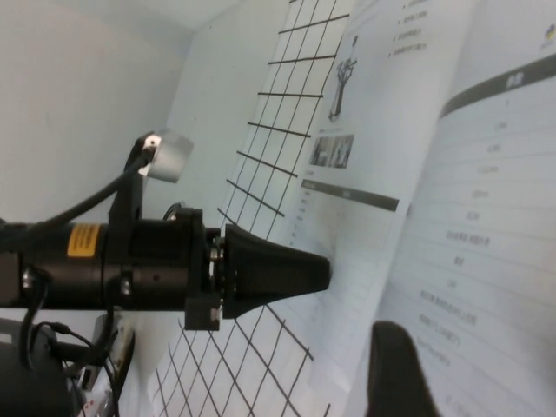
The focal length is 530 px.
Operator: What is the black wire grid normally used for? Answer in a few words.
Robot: Hanging or displaying things
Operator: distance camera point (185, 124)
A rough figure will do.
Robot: 40 inches or so.
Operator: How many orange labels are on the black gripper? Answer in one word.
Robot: One
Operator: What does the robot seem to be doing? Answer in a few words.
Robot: Reaching toward printed sheets
